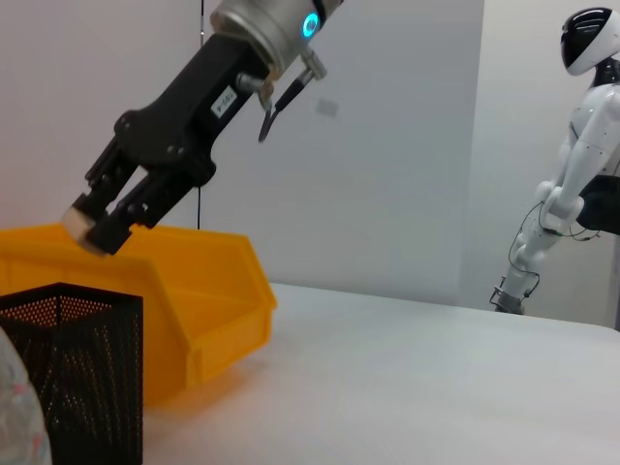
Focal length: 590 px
In the depth comparison of point (78, 266) and point (551, 58), the closer one is point (78, 266).
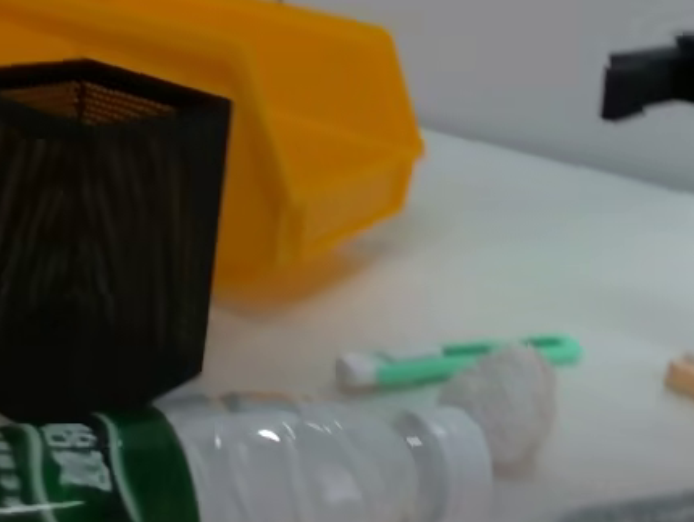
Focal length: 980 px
In the depth comparison of point (147, 451) and point (10, 419), the closer one is point (147, 451).
